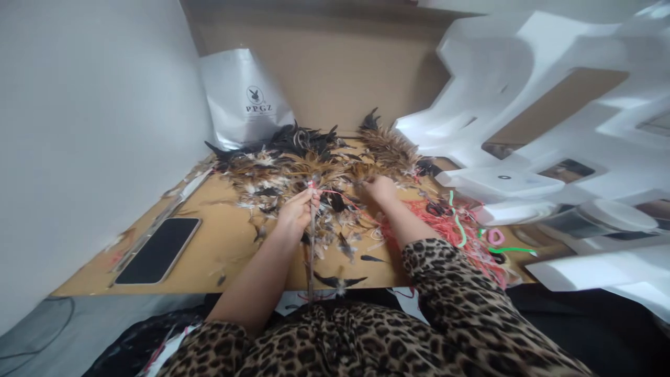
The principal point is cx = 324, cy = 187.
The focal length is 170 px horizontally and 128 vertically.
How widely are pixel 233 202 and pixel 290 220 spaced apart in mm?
232

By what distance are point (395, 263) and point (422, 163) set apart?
0.490 m

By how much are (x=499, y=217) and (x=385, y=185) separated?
293mm

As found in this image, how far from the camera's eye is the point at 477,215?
0.432m

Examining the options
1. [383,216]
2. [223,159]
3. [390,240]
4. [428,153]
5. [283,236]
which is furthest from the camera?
[428,153]

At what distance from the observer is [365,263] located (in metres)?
0.344

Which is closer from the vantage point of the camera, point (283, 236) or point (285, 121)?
point (283, 236)

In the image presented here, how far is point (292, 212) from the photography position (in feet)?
1.017

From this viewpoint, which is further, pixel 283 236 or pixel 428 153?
pixel 428 153

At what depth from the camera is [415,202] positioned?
473 mm

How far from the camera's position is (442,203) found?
1.617 ft

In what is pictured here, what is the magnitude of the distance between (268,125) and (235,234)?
1.511ft

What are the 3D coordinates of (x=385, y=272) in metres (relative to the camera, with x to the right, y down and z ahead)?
(0.124, 0.231, 0.337)

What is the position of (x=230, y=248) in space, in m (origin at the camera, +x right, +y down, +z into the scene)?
(-0.202, 0.175, 0.354)

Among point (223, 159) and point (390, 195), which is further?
point (223, 159)

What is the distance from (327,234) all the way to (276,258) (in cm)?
14.2

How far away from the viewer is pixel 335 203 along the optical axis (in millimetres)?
441

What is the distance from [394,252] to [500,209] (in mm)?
303

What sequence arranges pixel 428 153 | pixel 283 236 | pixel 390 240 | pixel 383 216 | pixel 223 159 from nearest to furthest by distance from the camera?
pixel 283 236, pixel 390 240, pixel 383 216, pixel 223 159, pixel 428 153

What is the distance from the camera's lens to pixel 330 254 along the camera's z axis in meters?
0.351

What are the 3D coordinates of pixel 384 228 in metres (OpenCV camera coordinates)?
(0.147, 0.135, 0.405)

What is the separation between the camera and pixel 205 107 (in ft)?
1.647

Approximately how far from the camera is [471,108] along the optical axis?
62.1 cm
